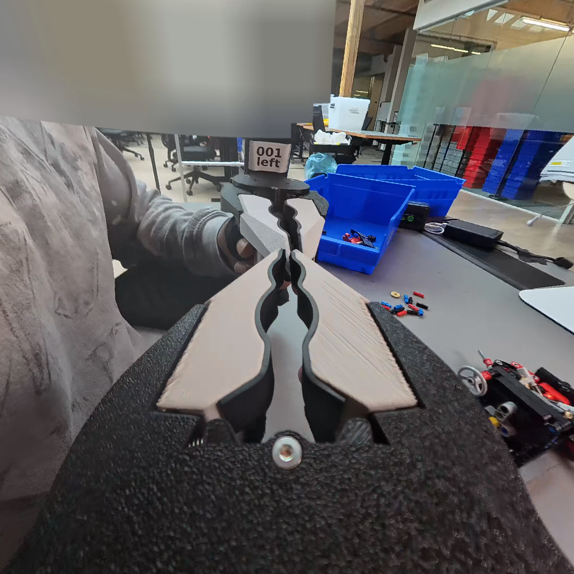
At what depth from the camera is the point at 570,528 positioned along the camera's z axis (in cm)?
18.1

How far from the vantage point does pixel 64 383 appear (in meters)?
0.15

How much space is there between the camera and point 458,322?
35.7cm

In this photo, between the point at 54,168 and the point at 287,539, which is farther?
the point at 54,168

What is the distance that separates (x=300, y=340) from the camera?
31.6cm

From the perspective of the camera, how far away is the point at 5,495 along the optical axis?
0.12m

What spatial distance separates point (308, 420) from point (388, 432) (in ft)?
0.61

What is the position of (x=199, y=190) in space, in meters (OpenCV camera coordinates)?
(-1.076, -1.212, 3.300)

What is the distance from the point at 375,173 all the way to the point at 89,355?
2.859 feet

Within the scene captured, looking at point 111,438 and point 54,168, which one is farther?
point 54,168

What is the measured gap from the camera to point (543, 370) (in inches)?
9.82

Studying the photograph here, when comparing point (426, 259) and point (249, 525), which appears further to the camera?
point (426, 259)

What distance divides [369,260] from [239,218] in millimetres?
288

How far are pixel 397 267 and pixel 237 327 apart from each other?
0.46 m

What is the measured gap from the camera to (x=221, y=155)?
3.07 meters

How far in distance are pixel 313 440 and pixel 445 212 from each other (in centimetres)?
75.8

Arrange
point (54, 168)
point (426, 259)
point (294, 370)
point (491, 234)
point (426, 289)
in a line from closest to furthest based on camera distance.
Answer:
point (54, 168) < point (294, 370) < point (426, 289) < point (426, 259) < point (491, 234)

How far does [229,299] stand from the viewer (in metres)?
0.10

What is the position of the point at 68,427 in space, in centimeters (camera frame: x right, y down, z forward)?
(-11.7, 7.5, 14.9)

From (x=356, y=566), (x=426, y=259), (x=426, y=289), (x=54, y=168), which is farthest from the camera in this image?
(x=426, y=259)

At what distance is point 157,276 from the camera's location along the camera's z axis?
0.37 m

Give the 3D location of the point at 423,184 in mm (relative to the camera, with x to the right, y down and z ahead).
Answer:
(348, -263, 671)

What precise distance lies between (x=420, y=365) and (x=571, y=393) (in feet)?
0.89
